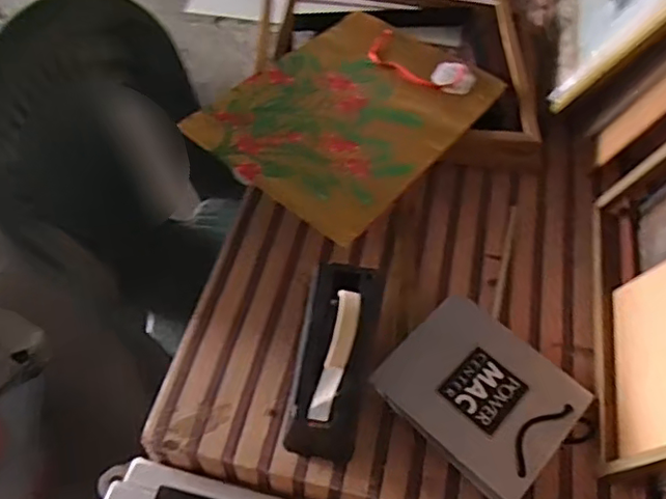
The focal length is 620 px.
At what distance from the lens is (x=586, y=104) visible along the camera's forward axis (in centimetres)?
102.2

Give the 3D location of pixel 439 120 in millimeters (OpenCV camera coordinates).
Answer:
(157, -190, 922)

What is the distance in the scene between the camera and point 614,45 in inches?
34.83

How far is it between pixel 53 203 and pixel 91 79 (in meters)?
0.207

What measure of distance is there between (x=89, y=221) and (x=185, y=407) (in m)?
0.437

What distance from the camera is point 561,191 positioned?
0.933 meters

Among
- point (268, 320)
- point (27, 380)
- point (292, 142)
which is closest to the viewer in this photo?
point (268, 320)

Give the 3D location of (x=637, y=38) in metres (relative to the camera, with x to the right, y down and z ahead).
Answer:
(0.413, -0.286, 0.848)

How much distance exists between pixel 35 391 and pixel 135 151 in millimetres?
600

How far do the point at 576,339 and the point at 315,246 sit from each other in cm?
35.5

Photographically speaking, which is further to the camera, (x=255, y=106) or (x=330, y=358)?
(x=255, y=106)

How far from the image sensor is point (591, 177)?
0.956 m

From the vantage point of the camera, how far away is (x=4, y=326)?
1.288m

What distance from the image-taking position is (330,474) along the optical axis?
2.236 ft

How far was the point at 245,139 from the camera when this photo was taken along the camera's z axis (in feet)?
2.806

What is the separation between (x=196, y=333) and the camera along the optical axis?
0.770 meters

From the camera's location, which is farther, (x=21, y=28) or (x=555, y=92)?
(x=555, y=92)

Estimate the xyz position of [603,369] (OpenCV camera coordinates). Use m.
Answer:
(0.326, 0.145, 0.750)

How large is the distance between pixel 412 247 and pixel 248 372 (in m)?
0.283

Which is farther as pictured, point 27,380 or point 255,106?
point 27,380

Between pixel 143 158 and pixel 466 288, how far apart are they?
2.085 ft

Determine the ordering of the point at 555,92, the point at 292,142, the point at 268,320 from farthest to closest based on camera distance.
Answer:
the point at 555,92 → the point at 292,142 → the point at 268,320

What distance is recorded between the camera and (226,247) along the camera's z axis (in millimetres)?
846
